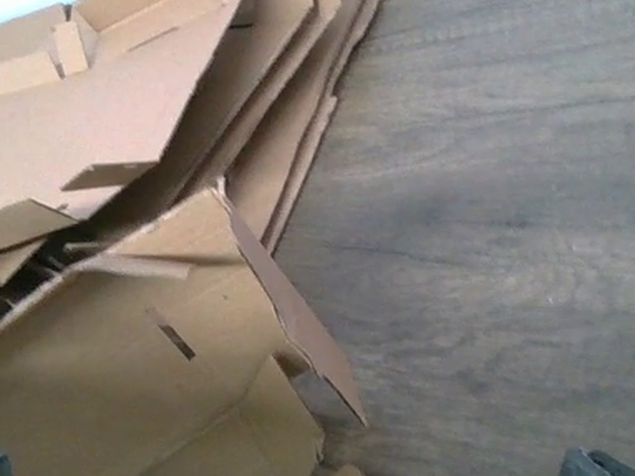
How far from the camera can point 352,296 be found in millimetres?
311

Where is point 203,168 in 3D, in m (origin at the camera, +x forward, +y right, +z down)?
(0.376, -0.067, -0.041)

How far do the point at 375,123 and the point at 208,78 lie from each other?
13.6cm

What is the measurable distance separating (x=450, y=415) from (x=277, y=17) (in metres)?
0.304

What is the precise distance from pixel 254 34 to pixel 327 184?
154 mm

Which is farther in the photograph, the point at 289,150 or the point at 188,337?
the point at 289,150

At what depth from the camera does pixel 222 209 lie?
233 mm

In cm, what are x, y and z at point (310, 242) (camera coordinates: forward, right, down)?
(34.5, -0.4, 0.3)

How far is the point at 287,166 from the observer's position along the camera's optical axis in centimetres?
37.5

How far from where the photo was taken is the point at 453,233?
31.0cm

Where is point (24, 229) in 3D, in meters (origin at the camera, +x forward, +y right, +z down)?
(0.300, -0.140, -0.004)

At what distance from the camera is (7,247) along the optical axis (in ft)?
1.096

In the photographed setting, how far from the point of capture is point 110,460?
0.934ft

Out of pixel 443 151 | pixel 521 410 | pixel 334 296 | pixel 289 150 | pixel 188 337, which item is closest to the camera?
pixel 521 410

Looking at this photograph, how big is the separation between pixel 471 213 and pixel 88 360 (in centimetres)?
18.6

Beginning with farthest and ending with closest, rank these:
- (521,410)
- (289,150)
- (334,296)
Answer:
(289,150), (334,296), (521,410)

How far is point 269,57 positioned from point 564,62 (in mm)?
172

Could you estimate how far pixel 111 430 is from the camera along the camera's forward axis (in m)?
0.277

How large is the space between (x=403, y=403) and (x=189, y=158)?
202 millimetres

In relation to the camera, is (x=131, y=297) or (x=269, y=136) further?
(x=269, y=136)

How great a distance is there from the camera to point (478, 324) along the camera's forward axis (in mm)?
274

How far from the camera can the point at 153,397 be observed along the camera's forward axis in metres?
0.276

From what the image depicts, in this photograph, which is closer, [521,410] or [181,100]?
[521,410]
